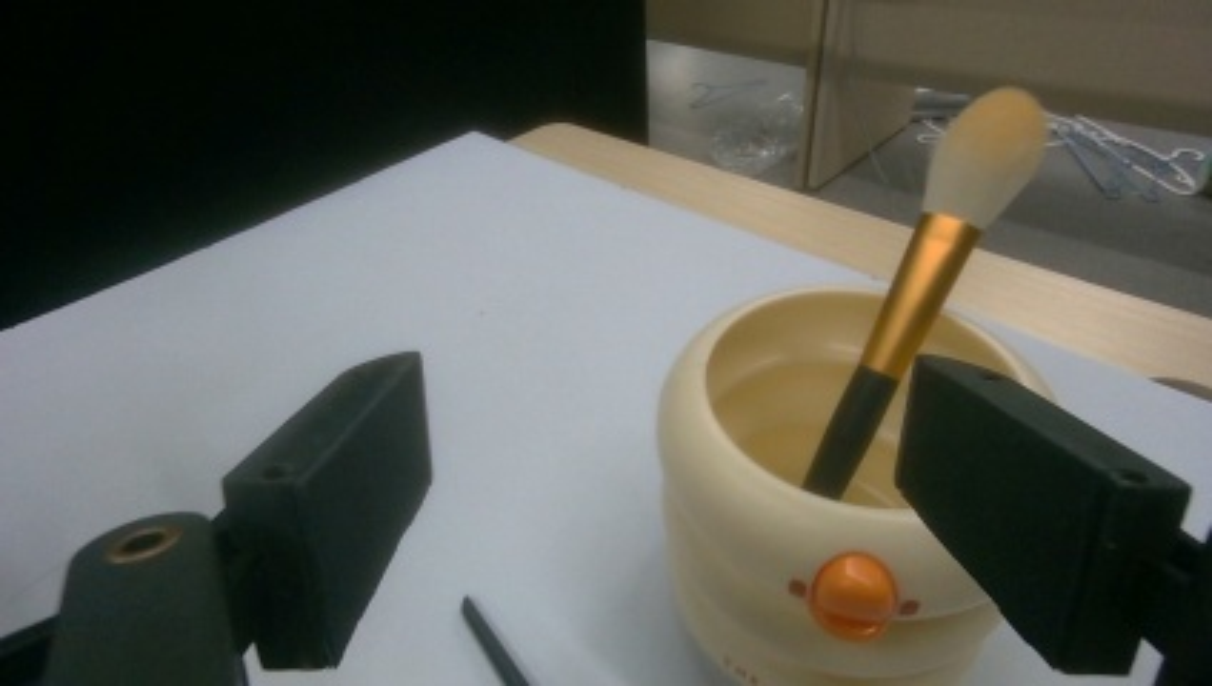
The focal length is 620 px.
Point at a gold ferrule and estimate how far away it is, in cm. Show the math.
Location: (944, 238)
Endpoints: (879, 369), (954, 219)
Size in pixels = sqrt((954 - 879)**2 + (369 - 219)**2) = 168 px
Physical size ~ 4.4 cm
Distance from the camera = focal length * physical size / size in pixels = 620 * 4.4 / 168 = 16.2 cm
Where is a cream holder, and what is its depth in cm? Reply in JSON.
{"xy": [790, 624], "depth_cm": 15.2}
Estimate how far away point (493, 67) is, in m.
1.139
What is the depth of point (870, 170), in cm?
186.1
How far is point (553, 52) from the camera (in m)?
1.227
